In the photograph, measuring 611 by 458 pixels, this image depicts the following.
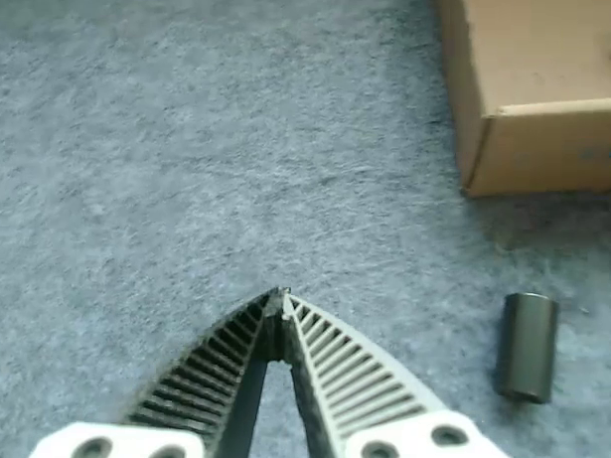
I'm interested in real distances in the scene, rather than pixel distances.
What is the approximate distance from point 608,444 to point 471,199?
9.9cm

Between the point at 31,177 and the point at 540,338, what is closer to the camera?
the point at 540,338

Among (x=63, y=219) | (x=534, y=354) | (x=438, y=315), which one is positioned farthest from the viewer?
(x=63, y=219)

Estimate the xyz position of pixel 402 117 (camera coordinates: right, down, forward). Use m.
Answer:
(0.046, -0.053, 0.214)

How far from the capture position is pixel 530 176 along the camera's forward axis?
0.572 feet

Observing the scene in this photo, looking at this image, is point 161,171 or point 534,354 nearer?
point 534,354

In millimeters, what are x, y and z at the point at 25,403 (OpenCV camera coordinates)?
(-118, 74, 189)

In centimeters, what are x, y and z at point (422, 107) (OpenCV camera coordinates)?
(5.6, -5.8, 21.5)

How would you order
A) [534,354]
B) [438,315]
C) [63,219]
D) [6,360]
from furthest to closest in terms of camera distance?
[63,219], [6,360], [438,315], [534,354]

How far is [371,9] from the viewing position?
250 millimetres

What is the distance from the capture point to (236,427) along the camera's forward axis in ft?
0.30

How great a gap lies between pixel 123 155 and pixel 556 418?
8.87 inches

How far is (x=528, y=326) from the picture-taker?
150 mm

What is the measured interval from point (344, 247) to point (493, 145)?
0.07 metres

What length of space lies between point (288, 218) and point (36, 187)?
5.60 inches

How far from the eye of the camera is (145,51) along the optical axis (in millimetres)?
271

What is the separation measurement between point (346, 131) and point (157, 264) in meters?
0.11

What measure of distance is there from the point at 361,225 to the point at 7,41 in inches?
11.02

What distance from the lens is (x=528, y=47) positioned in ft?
0.69

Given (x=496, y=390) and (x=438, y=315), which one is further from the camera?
(x=438, y=315)

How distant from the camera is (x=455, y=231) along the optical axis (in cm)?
18.5

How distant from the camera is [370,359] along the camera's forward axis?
0.10 meters

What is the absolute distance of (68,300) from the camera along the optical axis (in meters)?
0.21
